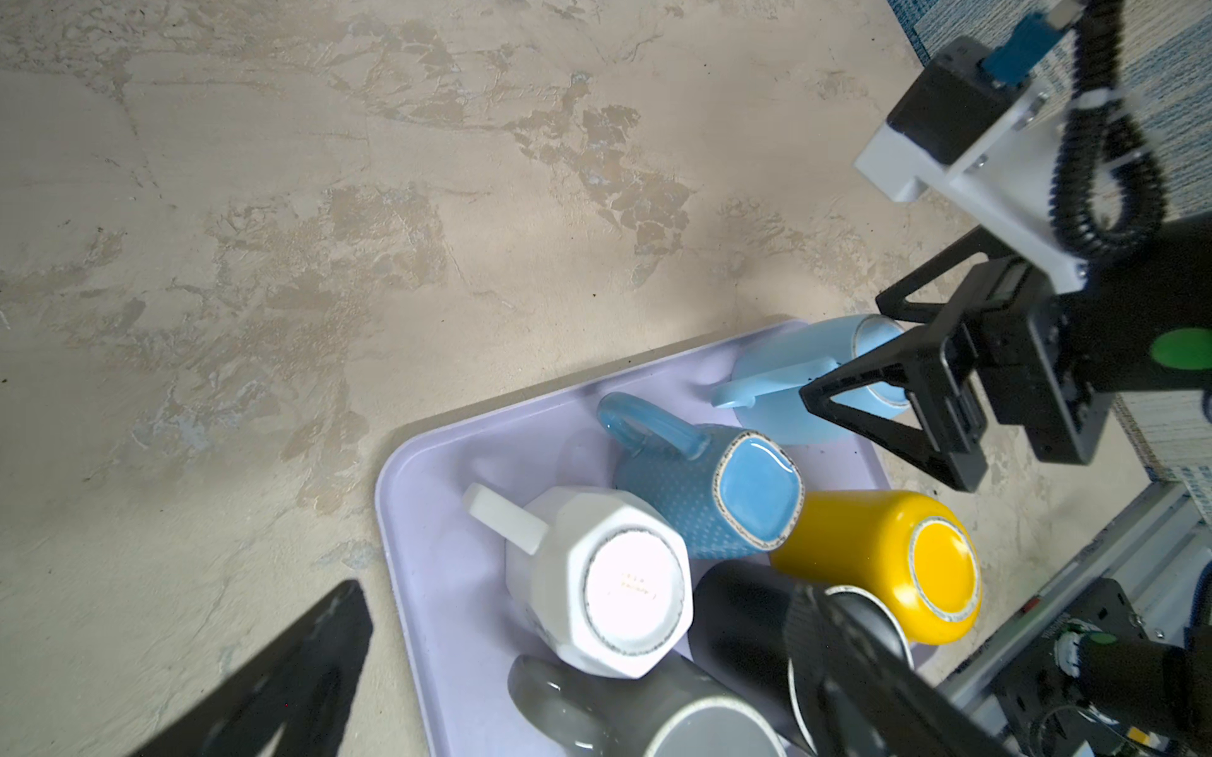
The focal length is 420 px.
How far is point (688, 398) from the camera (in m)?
0.330
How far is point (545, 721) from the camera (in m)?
0.180
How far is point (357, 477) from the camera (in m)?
0.256
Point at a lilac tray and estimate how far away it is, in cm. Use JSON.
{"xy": [532, 445], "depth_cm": 28.8}
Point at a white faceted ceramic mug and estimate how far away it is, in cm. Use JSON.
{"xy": [595, 553], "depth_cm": 17.3}
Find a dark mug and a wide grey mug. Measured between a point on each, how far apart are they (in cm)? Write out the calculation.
Dark mug: pixel (742, 592), depth ≈ 25.6 cm
Wide grey mug: pixel (671, 713), depth ≈ 16.5 cm
Gap across the image ≈ 6.2 cm
Depth gap = 25.6 - 16.5 = 9.1 cm
Straight-line distance = √(gap across the image² + depth gap²) = √(6.2² + 9.1²) = 11.0 cm
